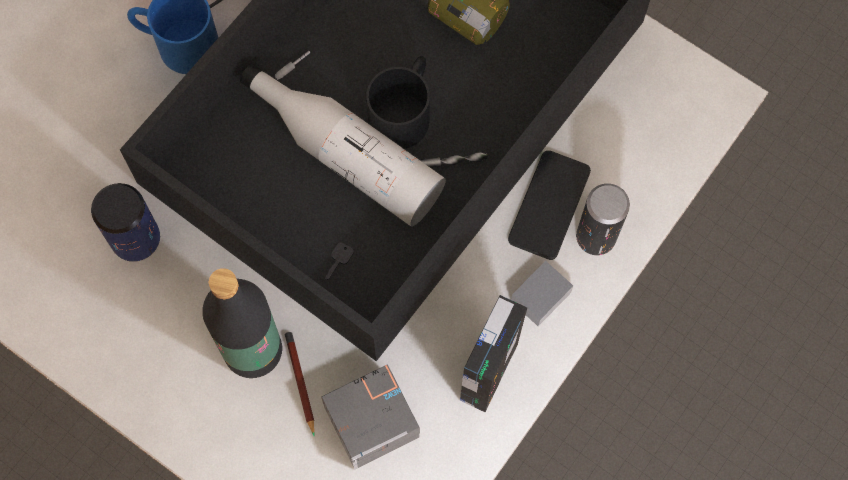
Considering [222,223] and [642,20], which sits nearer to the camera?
[222,223]

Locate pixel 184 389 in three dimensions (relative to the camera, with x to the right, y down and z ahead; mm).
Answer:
(-303, 189, 1852)

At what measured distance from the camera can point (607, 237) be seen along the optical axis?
1836 millimetres

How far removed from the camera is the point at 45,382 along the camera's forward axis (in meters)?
2.513

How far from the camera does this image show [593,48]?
1871mm

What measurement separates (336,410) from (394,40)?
533 mm

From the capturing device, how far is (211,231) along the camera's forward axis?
187.2 cm

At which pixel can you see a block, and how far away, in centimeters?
(542,293), 185.9 centimeters

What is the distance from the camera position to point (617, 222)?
70.34 inches

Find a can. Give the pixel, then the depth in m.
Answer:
[125,222], 1.793 m

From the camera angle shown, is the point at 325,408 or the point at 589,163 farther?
the point at 589,163

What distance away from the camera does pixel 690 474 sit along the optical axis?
97.16 inches

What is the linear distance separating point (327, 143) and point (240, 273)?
0.667 ft

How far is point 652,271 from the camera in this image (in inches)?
101.56

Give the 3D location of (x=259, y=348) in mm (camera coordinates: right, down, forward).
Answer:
(-195, 129, 1740)

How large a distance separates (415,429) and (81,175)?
570mm

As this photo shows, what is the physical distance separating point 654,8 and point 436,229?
101.3cm

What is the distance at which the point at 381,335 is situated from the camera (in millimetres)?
1783
